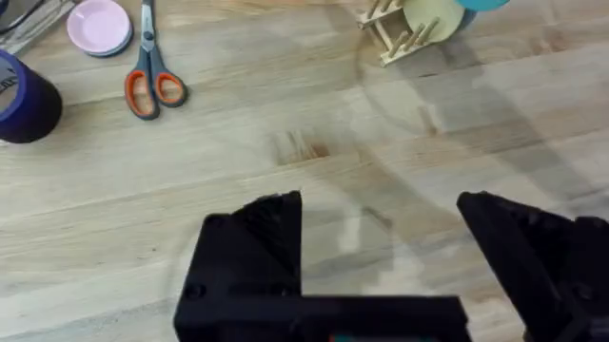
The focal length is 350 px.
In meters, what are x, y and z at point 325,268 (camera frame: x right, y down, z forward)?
(0.032, 0.125, 0.459)

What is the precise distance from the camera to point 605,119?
0.532 m

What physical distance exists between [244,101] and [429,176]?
0.283 m

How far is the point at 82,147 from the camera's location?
17.93 inches

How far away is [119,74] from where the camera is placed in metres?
0.476

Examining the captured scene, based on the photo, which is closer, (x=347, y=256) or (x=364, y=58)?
(x=347, y=256)

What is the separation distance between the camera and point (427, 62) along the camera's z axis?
0.521 metres

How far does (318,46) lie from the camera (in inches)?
20.07

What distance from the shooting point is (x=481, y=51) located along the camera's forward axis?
1.748 feet

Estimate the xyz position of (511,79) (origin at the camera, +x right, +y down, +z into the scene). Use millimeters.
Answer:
(320, -146, 529)

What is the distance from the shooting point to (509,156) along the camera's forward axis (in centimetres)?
50.9

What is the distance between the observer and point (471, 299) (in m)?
0.470

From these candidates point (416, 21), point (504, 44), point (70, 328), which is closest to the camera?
point (70, 328)

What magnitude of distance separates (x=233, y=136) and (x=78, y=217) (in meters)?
0.221

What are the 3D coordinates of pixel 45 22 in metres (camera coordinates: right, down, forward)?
(-0.348, -0.207, 0.470)

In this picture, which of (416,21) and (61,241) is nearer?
(61,241)

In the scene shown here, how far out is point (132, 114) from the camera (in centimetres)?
46.9

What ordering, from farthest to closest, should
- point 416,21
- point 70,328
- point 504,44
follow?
point 504,44 → point 416,21 → point 70,328

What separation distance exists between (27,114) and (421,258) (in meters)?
0.522

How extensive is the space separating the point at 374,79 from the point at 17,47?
0.488 m

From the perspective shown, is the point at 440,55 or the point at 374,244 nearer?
the point at 374,244

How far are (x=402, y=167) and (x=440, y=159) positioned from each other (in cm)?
5.9

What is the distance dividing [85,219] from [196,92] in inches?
8.62
